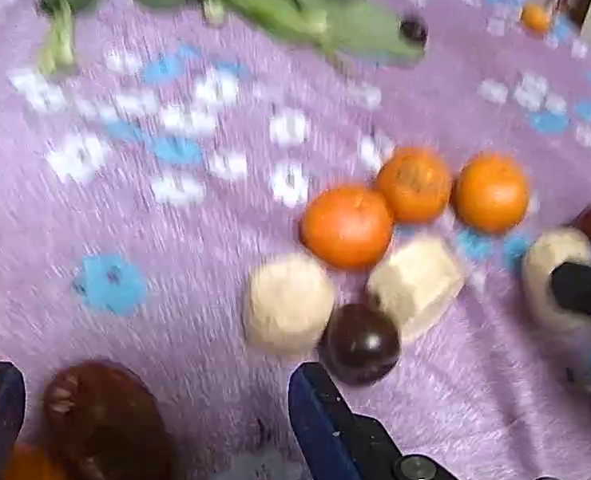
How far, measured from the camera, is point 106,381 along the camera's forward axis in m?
0.117

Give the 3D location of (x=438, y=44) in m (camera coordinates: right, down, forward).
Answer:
(0.120, -0.149, 0.355)

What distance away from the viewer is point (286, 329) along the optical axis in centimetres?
15.1

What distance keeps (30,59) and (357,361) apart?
25.1 cm

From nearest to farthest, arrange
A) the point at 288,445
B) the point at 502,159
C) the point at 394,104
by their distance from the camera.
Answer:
the point at 288,445
the point at 502,159
the point at 394,104

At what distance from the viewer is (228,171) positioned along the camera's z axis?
21.4 cm

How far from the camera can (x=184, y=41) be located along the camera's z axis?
28.4cm

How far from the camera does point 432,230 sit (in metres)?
0.214

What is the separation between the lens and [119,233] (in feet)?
0.593

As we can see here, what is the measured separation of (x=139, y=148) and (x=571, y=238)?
0.197 m

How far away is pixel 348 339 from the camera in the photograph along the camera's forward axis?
0.147m

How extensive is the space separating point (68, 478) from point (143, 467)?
0.020 m

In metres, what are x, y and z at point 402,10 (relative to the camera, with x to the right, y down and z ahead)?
(0.103, -0.194, 0.390)

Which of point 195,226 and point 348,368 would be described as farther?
point 195,226

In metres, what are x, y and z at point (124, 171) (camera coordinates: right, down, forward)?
(-0.073, -0.030, 0.201)

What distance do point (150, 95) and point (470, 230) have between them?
174 mm

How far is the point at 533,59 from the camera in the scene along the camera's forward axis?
15.24 inches

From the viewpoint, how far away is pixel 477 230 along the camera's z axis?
21.5cm

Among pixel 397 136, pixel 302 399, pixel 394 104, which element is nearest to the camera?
pixel 302 399

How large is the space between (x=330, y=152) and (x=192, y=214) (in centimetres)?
7.8

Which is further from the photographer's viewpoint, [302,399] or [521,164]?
[521,164]

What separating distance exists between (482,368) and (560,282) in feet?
0.141

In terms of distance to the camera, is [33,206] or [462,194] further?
[462,194]
